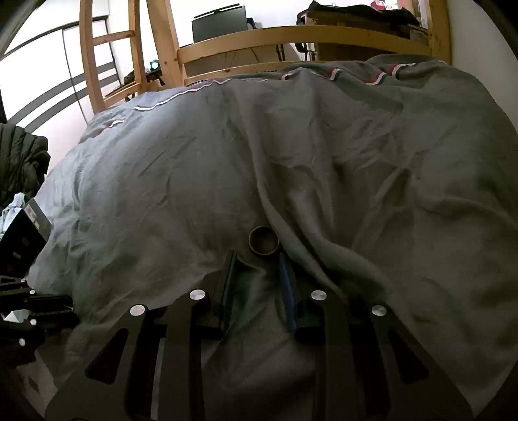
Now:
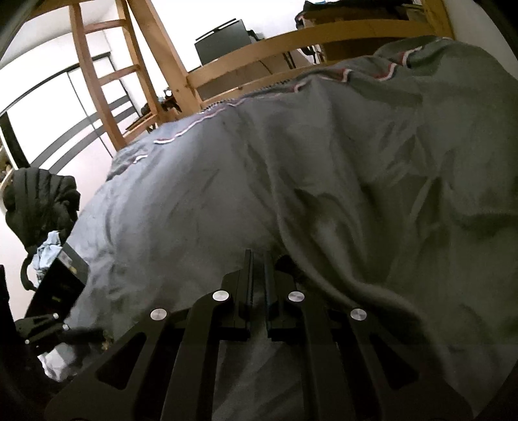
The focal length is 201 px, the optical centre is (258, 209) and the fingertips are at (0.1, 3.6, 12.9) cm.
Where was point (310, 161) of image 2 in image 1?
[288, 139]
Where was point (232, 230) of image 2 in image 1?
[203, 190]
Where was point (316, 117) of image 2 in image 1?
[299, 102]
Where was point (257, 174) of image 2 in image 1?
[234, 144]
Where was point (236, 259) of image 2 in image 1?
[204, 217]
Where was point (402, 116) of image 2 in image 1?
[380, 116]
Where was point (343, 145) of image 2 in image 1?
[321, 129]
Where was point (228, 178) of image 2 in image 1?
[204, 145]
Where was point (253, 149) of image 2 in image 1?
[233, 122]
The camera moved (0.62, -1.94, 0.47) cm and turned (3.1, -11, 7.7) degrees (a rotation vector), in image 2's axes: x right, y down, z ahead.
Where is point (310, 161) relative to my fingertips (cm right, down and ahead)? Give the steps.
Match in image 1: (288, 139)
Lens distortion: too large to triangulate
Estimated depth ≈ 15.5 cm
Right of the camera ≈ 4.2 cm
Down from the camera ≈ -3.9 cm
Offset = (right, down, depth) - fingertips = (4.2, -3.9, 15.5) - (0.1, 3.6, 12.9) = (4.1, -7.5, 2.6) cm
Would closing now pinch that exact spot? no
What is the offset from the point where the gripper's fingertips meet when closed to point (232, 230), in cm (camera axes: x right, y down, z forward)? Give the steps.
Match in image 1: (203, 190)
Lens distortion: small
Corrected for the turn = (203, 190) rotated by (-3.1, 11, -7.7) degrees = (242, 206)
Shift in y = 206 - 230 = -24 px
Pixels from centre = 206 - 209 = -3 px
Depth = (focal length * move down - pixels from centre * move ahead) / shift = (201 * (-1.94) - (-3) * 0.47) / (-24) = (-389.94 - (-1.41)) / (-24) = -388.53 / (-24) = 16.2 cm
Right of the camera = (x - centre x) * depth / focal length = (232 - 258) * 16.2 / 201 = -2.1 cm
Down from the camera = (y - centre y) * depth / focal length = (230 - 209) * 16.2 / 201 = 1.7 cm
Offset = (right, down, depth) - fingertips = (-2.1, 1.7, 16.2) - (0.1, 3.6, 12.9) = (-2.2, -1.9, 3.3) cm
Would closing now pinch that exact spot? no
